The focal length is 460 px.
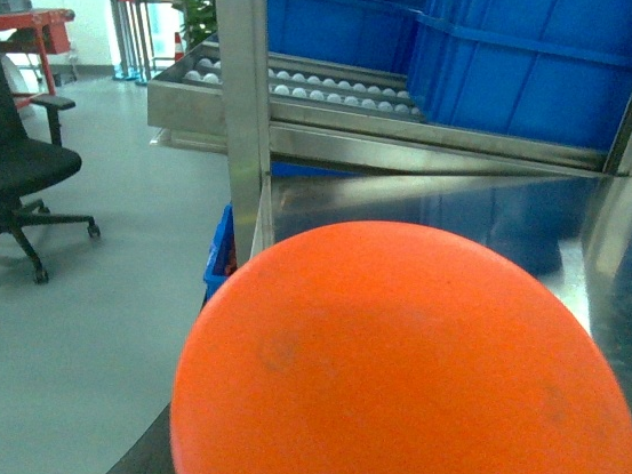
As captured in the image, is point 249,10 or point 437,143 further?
point 437,143

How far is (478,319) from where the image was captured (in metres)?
0.07

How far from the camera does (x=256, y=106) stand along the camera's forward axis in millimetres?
677

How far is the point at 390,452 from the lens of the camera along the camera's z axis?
57 millimetres

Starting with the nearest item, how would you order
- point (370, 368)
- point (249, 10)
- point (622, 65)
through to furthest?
point (370, 368)
point (249, 10)
point (622, 65)

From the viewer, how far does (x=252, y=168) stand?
726 mm

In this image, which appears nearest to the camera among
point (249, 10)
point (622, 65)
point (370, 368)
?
point (370, 368)

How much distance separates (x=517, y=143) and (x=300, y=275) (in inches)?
31.40

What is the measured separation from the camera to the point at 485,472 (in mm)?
56

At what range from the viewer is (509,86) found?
78.0 cm

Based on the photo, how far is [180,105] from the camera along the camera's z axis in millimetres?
718

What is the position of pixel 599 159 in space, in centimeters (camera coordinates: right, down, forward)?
(48.4, -13.3, 78.9)

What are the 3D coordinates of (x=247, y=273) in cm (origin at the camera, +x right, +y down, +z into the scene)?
(-1.2, 0.6, 7.8)

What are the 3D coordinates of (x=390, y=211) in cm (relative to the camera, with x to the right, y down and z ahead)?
(10.1, -3.5, 63.2)

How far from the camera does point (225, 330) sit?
0.07m

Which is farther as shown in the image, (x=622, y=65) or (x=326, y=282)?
(x=622, y=65)

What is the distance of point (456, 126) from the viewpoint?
2.673ft

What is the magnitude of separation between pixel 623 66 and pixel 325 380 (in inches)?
35.12

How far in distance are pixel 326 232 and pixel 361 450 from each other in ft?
0.12

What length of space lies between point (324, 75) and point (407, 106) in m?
0.25

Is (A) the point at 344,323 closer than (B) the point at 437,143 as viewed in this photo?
Yes

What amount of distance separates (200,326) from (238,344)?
0.01 m

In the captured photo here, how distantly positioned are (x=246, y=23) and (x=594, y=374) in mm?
643
